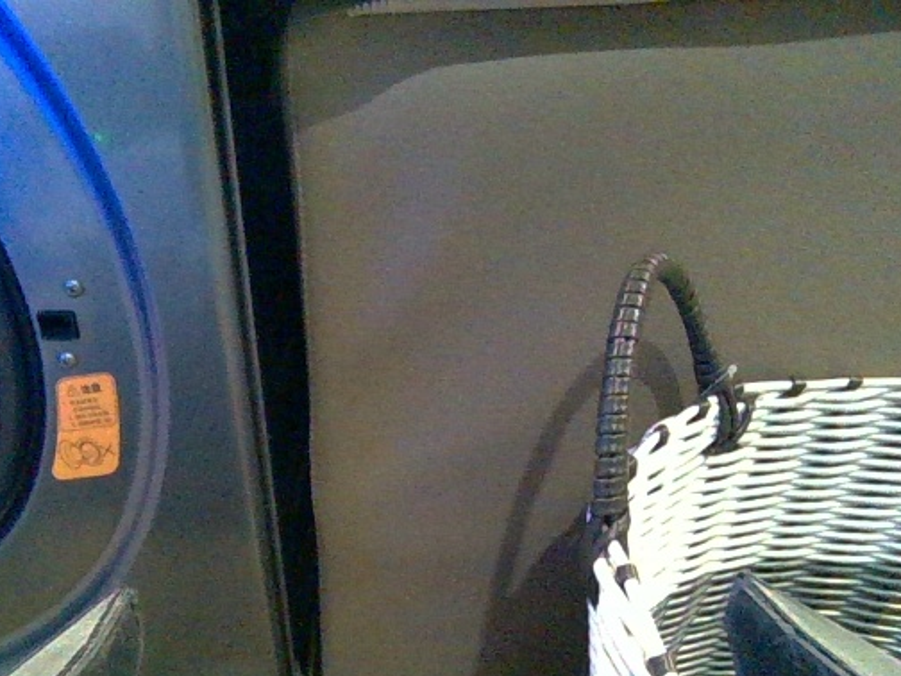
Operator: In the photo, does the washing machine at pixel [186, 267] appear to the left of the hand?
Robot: Yep
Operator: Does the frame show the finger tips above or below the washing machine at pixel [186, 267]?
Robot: Below
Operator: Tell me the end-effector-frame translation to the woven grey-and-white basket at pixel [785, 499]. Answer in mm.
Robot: Right 229 mm, down 157 mm and forward 248 mm
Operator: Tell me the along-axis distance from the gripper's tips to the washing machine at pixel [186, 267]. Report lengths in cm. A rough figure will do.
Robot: 24 cm
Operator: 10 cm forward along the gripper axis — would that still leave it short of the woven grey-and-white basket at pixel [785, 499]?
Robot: Yep
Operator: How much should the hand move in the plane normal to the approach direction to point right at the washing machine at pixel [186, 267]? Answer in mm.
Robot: Left 87 mm and down 26 mm
